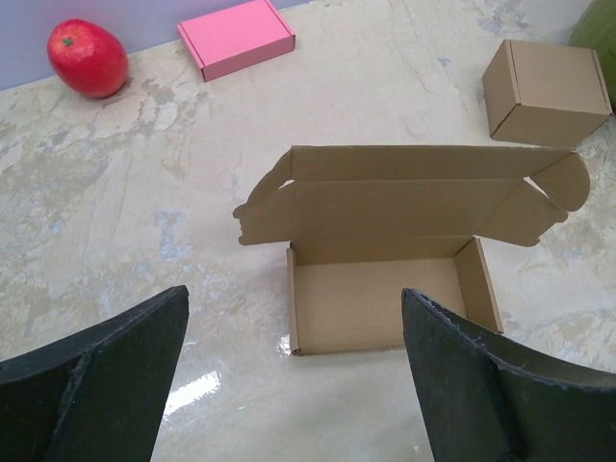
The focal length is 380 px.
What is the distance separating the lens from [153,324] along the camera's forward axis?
0.114 meters

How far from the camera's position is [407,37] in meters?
0.526

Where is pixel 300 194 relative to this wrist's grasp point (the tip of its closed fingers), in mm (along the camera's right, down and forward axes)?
(-1, -52, 121)

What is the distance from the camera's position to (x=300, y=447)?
1.061 feet

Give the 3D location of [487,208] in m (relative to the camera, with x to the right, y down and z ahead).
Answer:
(0.139, -0.021, 0.300)

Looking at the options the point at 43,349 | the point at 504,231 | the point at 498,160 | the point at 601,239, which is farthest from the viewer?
the point at 601,239

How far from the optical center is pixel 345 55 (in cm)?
50.4

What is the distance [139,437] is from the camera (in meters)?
0.105

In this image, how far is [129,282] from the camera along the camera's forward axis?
0.368m

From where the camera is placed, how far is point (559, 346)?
1.220 ft

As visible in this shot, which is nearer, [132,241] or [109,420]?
[109,420]

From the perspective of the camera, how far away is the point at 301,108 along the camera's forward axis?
46.4cm

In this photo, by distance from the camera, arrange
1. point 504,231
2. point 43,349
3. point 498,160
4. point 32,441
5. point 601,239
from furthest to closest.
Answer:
point 601,239 → point 504,231 → point 498,160 → point 43,349 → point 32,441

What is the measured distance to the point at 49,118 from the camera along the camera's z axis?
1.425ft

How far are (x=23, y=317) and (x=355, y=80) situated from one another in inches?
17.77

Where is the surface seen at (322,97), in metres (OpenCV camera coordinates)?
(0.011, -0.172, 0.473)

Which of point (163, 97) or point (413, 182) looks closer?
point (413, 182)

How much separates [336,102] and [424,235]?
224 mm

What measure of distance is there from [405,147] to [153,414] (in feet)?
0.623

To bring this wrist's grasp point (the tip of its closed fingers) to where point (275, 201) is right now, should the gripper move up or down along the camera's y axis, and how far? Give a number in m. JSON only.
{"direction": "up", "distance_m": 0.048}

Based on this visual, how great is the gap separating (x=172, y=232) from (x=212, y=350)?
0.129 m

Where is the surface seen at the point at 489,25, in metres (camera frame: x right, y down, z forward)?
(0.258, -0.307, 0.546)

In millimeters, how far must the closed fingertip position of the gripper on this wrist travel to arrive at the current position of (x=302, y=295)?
230

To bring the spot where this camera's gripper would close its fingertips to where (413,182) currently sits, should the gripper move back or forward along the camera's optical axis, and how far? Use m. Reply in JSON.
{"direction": "forward", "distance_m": 0.117}

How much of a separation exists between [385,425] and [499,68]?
426 millimetres

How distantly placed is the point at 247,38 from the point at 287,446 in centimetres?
45.9

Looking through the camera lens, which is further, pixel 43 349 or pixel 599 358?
pixel 599 358
